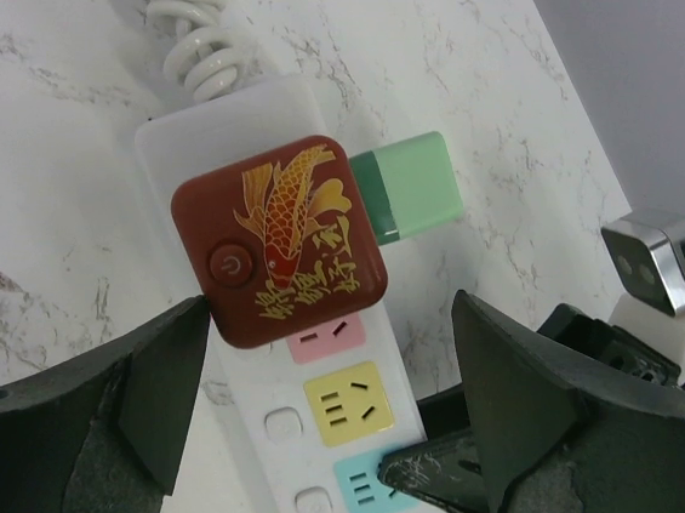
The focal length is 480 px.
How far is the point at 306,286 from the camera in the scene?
14.8cm

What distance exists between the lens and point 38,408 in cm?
6.7

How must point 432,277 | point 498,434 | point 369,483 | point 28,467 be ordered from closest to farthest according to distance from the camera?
point 28,467 → point 498,434 → point 369,483 → point 432,277

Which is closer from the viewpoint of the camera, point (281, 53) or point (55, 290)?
point (55, 290)

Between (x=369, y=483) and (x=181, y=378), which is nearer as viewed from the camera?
(x=181, y=378)

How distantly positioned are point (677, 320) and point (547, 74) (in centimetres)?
24.5

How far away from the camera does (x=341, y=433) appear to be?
21.7cm

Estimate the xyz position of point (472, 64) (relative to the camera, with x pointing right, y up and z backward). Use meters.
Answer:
(0.092, 0.137, -0.336)

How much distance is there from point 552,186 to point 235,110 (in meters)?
0.28

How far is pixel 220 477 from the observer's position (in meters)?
0.23

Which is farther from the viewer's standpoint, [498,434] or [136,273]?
[136,273]

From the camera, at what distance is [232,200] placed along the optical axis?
14.3cm

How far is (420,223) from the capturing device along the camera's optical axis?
0.21 m

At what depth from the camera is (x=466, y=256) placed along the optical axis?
32.5cm

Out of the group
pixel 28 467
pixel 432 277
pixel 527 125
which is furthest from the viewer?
pixel 527 125

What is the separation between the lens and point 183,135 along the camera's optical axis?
0.19 metres

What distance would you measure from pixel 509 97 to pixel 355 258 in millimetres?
269

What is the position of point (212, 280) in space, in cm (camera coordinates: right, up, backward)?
(-4.0, -0.7, -14.5)

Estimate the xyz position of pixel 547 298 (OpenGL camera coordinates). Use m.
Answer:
(0.159, -0.033, -0.370)

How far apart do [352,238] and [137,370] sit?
0.242ft

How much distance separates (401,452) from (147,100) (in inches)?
7.90

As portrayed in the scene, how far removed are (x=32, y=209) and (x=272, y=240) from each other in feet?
0.39

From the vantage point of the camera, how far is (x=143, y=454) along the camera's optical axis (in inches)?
3.93
